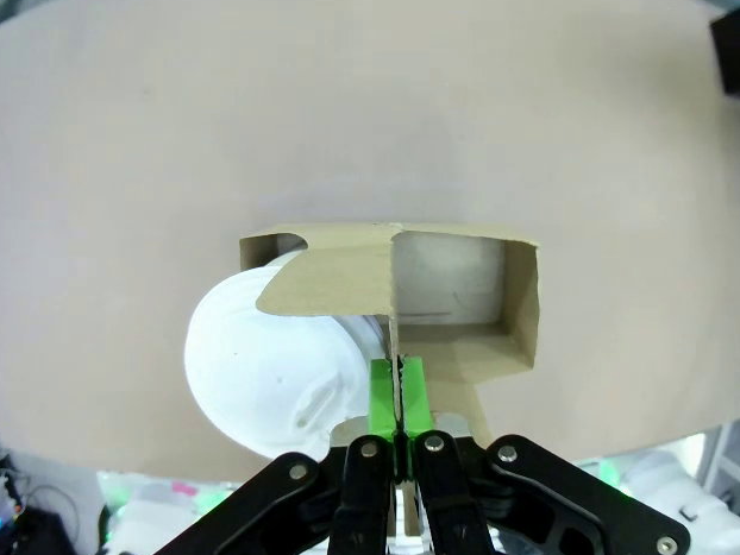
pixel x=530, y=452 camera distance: 9.7 cm.
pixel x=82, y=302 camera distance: 41.3 cm.
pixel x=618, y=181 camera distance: 41.1 cm.
